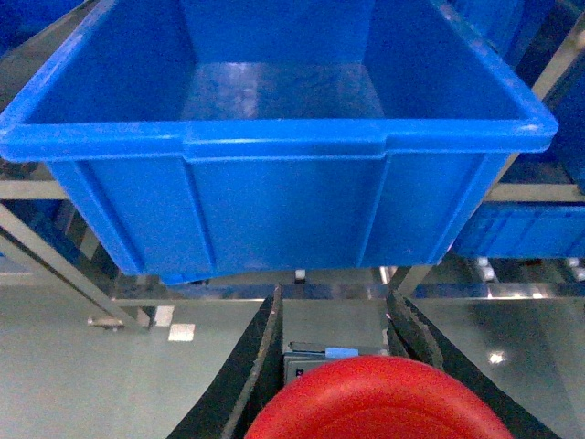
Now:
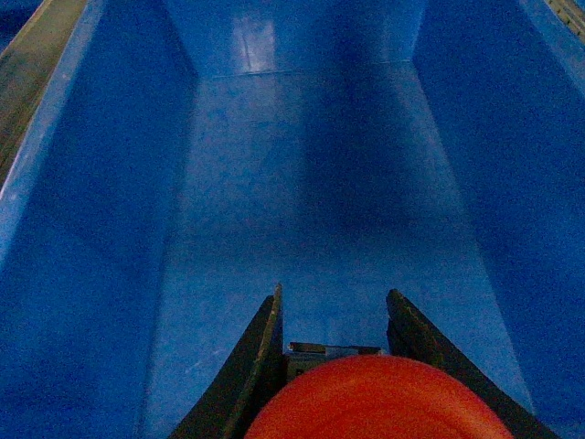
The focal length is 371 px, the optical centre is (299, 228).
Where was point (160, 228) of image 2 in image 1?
hidden
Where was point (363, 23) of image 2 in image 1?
[326, 27]
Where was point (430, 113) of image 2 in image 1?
[373, 91]
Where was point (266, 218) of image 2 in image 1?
hidden
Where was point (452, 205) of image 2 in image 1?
hidden
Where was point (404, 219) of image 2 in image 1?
hidden
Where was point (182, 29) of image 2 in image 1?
[191, 18]
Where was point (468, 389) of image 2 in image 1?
on the gripper
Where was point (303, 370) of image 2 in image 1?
on the gripper
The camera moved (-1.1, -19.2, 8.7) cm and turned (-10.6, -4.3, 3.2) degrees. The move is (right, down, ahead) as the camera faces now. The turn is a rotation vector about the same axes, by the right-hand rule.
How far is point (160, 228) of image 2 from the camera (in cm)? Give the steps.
Same point in image 1: hidden, so can't triangulate
Estimated depth ≈ 35.5 cm
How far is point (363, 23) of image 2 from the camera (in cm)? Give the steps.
Same point in image 1: (326, 27)
Lens distortion: small
Corrected for the turn = (326, 27) rotated by (10.6, 4.3, -3.2) degrees = (345, -77)
Parallax in y = -77 − 23 = -100 px
Pixels from centre = -77 − 228 = -305 px
Depth = (focal length × move down − pixels from centre × move ahead) / parallax = (371 × (-19.2) − (-305) × 8.7) / (-100) = (-7123.2 − (-2653.5)) / (-100) = -4469.7 / (-100) = 44.7 cm
